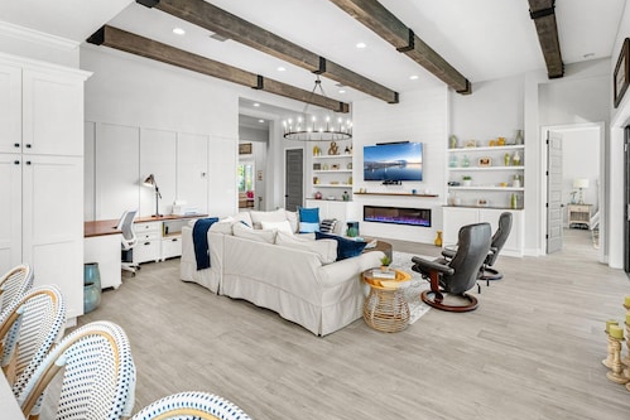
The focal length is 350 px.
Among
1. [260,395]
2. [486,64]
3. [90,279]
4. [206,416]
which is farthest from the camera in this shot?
[486,64]

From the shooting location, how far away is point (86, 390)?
1.08 meters

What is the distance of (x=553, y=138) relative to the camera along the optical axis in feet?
20.7

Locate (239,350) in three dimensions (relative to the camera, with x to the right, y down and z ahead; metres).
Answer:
(-0.60, 1.12, 2.90)

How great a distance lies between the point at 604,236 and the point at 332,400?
5.83 meters

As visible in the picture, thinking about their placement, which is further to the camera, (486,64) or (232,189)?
(232,189)

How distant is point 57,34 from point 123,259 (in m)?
3.19

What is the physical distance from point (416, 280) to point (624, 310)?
2.19 metres

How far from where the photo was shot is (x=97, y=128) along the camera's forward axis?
526 centimetres

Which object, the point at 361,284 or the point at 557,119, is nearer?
the point at 361,284

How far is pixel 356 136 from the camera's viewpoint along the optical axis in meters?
8.40

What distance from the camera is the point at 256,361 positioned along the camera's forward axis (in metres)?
2.73

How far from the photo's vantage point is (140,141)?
18.9 feet

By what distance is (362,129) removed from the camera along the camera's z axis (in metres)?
8.29

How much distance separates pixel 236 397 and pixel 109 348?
1.50 m

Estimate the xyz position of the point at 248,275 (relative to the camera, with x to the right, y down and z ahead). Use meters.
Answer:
(-0.71, 0.69, 3.81)

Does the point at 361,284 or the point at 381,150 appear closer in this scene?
the point at 361,284

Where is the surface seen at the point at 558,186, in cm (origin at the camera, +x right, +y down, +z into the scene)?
(471, -47, 663)

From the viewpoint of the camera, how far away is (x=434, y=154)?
283 inches

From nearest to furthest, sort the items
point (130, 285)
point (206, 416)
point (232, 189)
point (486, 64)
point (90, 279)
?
point (206, 416) < point (90, 279) < point (130, 285) < point (486, 64) < point (232, 189)

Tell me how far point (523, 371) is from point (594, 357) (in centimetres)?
70

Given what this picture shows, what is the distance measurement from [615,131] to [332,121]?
19.1 feet

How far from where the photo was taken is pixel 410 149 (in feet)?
24.2
